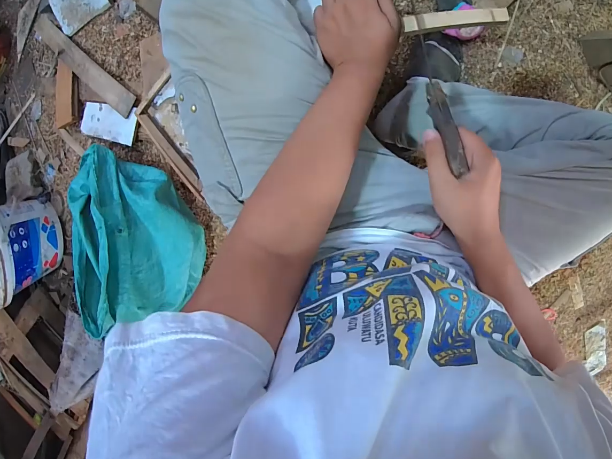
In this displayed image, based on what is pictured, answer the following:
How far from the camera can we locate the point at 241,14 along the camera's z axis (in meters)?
0.297

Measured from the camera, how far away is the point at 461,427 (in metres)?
0.142

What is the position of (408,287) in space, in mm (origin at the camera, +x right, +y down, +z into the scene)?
(73, 42, 226)

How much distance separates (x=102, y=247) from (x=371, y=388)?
0.606 metres

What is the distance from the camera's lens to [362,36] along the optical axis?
0.334 meters

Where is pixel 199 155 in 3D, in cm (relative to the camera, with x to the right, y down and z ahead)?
(-12.8, -8.5, 36.7)

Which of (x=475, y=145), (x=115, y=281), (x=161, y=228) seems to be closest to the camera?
(x=475, y=145)

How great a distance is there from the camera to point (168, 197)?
0.709 meters

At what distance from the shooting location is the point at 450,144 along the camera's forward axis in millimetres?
293

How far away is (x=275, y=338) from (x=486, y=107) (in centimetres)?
46.8

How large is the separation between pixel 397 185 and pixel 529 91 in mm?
469

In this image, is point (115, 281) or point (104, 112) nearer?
point (115, 281)

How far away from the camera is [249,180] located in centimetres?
36.8

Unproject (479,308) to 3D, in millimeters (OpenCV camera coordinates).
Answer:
(147, 70, 249)

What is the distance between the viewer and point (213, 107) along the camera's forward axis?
1.084 ft

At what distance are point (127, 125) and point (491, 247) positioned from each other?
0.796 metres

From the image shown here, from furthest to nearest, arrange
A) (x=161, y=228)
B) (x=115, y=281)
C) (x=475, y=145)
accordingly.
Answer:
(x=161, y=228) > (x=115, y=281) > (x=475, y=145)

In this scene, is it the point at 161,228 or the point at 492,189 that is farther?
the point at 161,228

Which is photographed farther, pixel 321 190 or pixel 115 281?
pixel 115 281

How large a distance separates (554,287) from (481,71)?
0.635m

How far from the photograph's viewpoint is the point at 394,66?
59.5 centimetres

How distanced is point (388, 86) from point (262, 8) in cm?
37.2

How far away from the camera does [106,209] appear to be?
24.67 inches
